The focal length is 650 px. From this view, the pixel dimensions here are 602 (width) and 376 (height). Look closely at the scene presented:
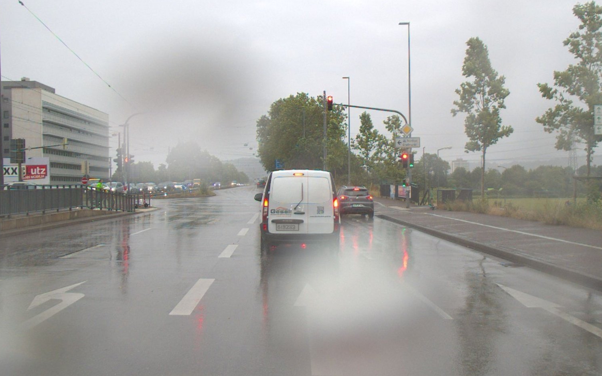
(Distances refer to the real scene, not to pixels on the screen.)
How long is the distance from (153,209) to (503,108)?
2077cm

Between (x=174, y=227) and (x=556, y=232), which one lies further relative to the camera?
(x=174, y=227)

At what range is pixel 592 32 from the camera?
22116 mm

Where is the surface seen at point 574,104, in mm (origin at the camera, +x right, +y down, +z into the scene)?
(9385, -2718, 21991)

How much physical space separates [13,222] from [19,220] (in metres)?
0.53

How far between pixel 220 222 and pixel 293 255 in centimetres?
167

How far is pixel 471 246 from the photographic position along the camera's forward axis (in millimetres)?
16143

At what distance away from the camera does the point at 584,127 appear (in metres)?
21.6

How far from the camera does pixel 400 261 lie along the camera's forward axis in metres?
39.6

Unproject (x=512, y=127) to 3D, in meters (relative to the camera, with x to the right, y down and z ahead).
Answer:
(10.46, -2.86, 31.81)

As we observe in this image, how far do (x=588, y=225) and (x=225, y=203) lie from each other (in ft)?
37.7

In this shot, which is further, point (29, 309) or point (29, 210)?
point (29, 210)

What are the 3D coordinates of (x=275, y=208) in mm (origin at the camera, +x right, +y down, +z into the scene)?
(-531, 408, 13648)

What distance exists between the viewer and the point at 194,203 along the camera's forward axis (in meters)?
64.7

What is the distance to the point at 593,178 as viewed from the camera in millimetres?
21433

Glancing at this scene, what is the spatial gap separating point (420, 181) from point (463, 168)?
263 cm

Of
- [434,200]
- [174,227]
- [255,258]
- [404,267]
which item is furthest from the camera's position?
[174,227]

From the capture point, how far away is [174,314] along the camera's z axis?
7583 millimetres

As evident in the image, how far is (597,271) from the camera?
10465 millimetres

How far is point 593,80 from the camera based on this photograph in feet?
70.2

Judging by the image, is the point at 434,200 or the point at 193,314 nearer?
the point at 193,314

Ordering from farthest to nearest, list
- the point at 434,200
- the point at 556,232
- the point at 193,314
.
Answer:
the point at 434,200 → the point at 556,232 → the point at 193,314

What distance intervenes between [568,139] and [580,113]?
55.9 inches
